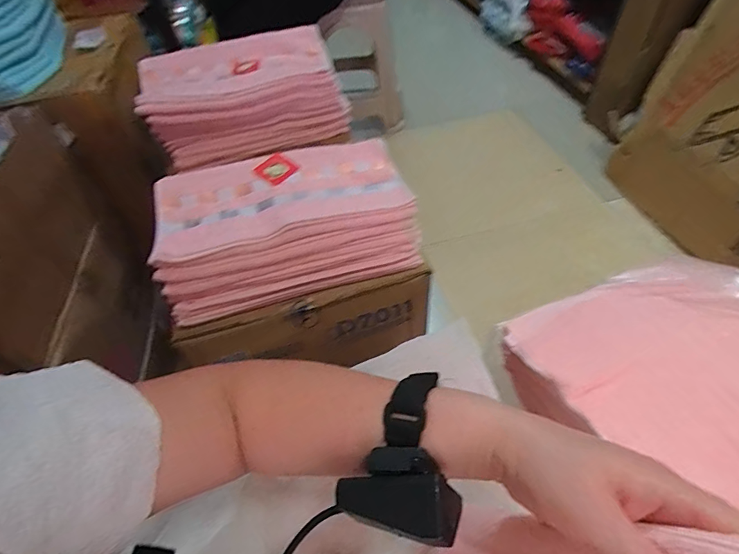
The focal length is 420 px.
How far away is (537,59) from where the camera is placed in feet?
5.982

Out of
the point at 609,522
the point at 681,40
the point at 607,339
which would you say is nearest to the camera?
the point at 609,522

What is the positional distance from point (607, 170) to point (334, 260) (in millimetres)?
1177

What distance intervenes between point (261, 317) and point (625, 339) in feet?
1.572

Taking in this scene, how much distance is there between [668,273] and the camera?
618mm

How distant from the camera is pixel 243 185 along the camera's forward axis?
60.2 centimetres

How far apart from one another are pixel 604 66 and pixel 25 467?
1.746m

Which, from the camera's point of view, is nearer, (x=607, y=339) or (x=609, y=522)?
(x=609, y=522)

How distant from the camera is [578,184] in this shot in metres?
1.372

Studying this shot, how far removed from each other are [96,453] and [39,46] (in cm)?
92.7

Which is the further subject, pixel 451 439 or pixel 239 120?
pixel 239 120

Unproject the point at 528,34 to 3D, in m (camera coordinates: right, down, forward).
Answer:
(0.694, -1.064, 1.857)

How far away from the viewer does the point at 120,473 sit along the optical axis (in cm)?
20.5

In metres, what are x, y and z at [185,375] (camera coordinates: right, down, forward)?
(-0.132, 0.071, 0.304)

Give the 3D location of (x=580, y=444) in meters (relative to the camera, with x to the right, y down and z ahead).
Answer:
(0.110, 0.088, 0.221)

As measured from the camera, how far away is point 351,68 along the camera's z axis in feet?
5.870

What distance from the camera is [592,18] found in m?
1.536

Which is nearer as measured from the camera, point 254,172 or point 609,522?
point 609,522

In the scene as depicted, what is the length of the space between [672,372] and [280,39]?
828 millimetres

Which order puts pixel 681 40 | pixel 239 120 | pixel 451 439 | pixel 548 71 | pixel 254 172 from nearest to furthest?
pixel 451 439, pixel 254 172, pixel 239 120, pixel 681 40, pixel 548 71

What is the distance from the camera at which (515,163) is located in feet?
4.807

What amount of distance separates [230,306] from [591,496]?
466mm

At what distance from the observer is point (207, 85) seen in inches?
29.76
